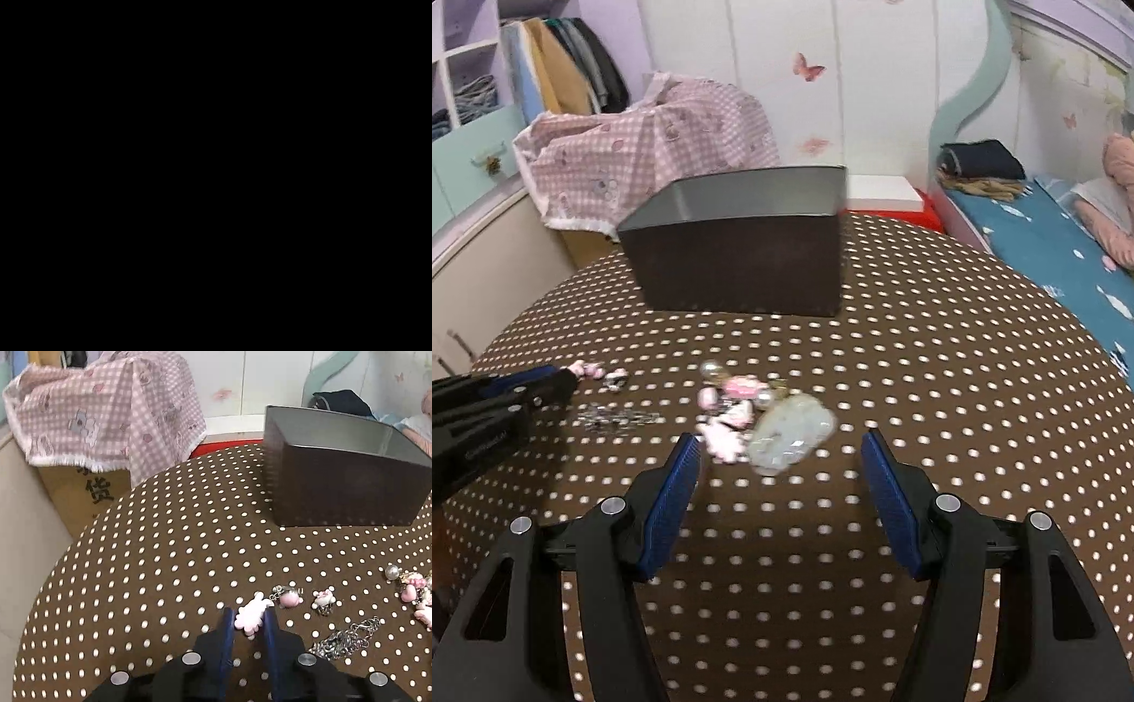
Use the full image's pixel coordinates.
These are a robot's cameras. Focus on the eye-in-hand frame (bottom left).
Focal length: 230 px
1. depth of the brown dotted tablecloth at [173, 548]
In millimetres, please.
~167 millimetres.
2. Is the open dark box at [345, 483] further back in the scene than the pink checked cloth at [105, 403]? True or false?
False.
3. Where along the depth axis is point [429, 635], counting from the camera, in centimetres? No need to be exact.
~9 centimetres.
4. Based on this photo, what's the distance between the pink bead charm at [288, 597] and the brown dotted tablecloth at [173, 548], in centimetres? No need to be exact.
~9 centimetres.
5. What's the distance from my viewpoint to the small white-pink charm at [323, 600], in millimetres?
~119 millimetres.
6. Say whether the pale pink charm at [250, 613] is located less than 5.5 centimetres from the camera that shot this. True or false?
False.
